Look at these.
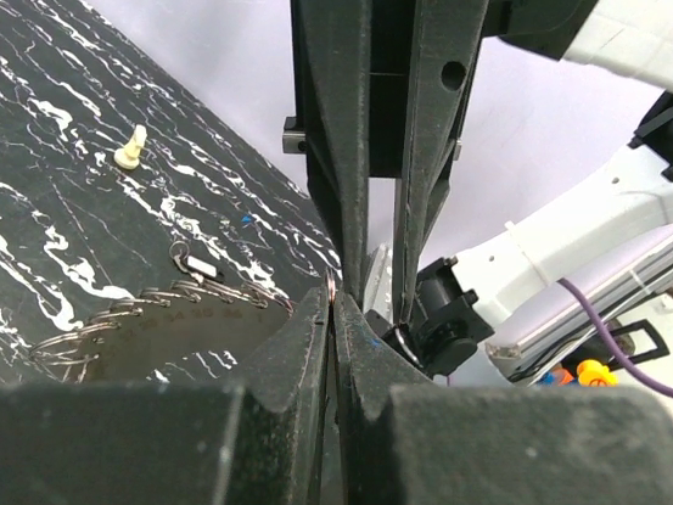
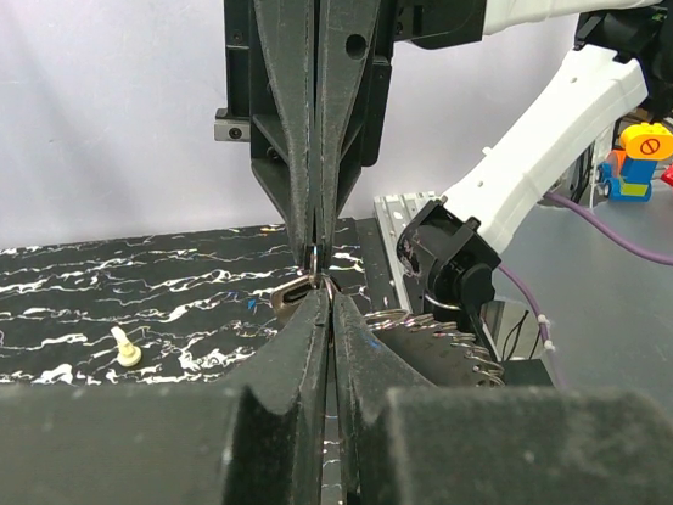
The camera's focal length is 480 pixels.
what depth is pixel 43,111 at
~24.5 inches.

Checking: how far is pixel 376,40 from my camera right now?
~8.0 inches.

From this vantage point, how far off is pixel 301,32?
~6.7 inches.

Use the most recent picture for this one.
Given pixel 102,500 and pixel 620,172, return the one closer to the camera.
Pixel 102,500.

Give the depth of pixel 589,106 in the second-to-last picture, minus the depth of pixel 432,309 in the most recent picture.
5.8 inches.

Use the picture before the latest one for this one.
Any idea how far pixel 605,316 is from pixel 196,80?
~27.8 inches.

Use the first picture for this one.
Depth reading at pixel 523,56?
~24.1 inches.

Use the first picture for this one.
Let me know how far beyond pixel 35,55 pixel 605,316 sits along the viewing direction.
~8.0 inches.

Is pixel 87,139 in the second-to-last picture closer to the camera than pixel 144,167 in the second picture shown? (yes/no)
Yes.

